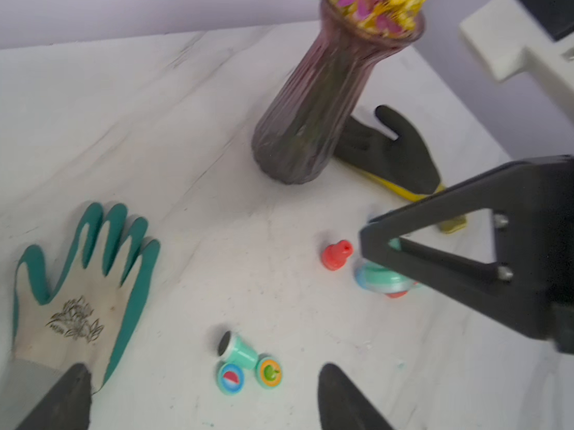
(1) Say how much deeper the point at (236, 29) sits than the point at (112, 185).
Solution: I'd say 21.3 cm.
(2) The point at (348, 173) and the glove seen at (86, 305): distance?
Solution: The distance is about 37.5 cm.
(3) Depth of the point at (504, 26) from the viewer?
Solution: 16.8 cm, roughly.
(4) What's the spatial distance between the vase seen at (312, 117) and the point at (45, 262)?
Solution: The distance is about 31.3 cm.
(5) Estimate, in the real 3D scene, the distance from the point at (236, 29) to the point at (346, 396).
Solution: roughly 61.2 cm
(6) How far back from the lens is the glove seen at (86, 305)?
Solution: Around 30.3 cm.
